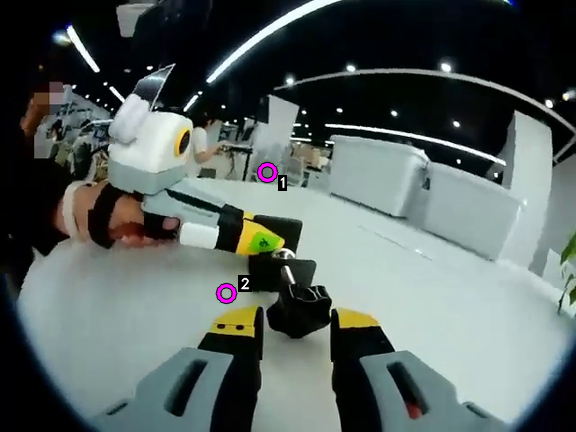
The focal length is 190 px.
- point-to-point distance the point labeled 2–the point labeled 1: 3.638 m
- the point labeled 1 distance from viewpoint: 3.613 m
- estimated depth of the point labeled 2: 0.134 m
